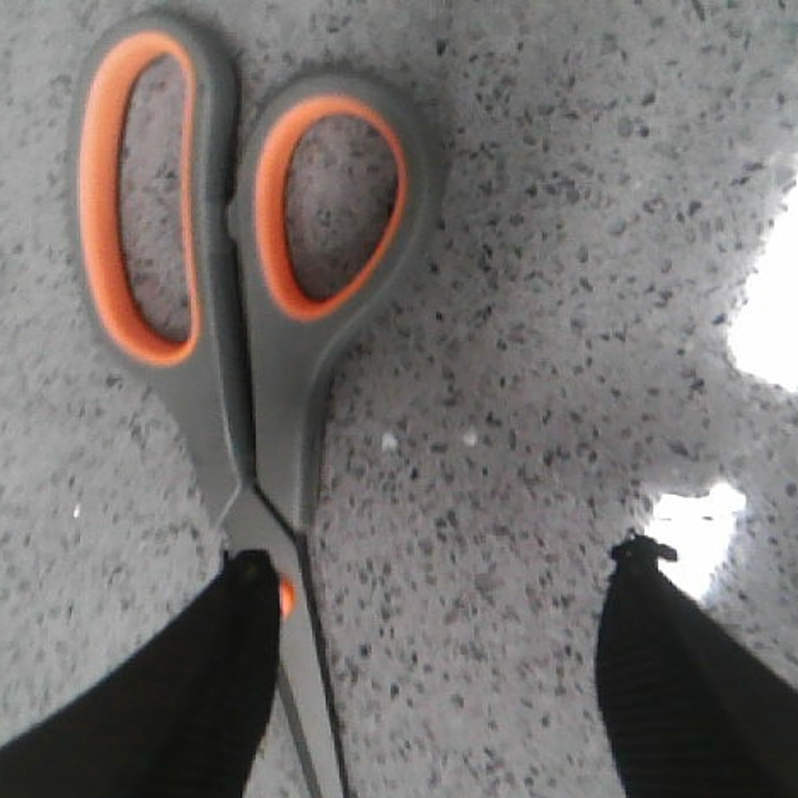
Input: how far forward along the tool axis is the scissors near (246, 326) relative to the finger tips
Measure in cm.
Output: Approx. 6.7 cm.
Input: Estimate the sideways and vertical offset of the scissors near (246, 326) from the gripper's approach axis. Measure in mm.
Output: Move 39 mm left and 21 mm up.
